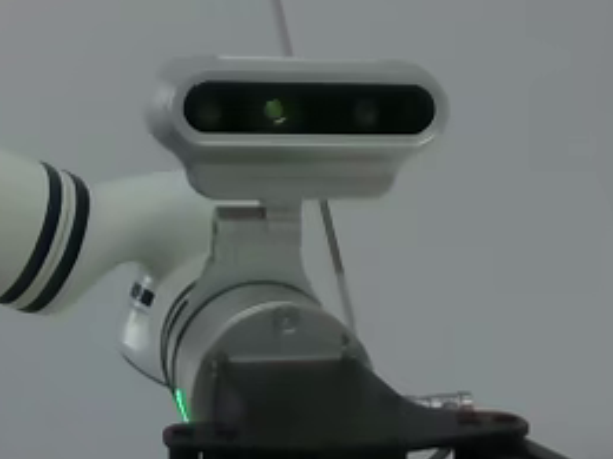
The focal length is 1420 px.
Say whether the point at (130, 123) is located less than 200cm from the camera that shot this.
Answer: Yes
Depth to the point at (147, 441), please.
Answer: 83.3cm
Could you work out the distance between the point at (147, 441) and the point at (557, 95)?
Answer: 31.6cm
